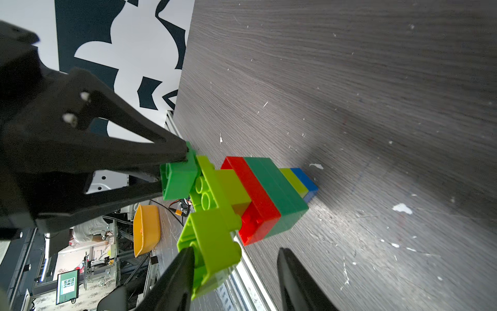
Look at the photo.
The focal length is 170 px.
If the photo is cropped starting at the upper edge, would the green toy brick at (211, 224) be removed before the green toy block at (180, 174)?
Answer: no
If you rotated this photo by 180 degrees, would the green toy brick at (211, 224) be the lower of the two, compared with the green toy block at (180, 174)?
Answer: no
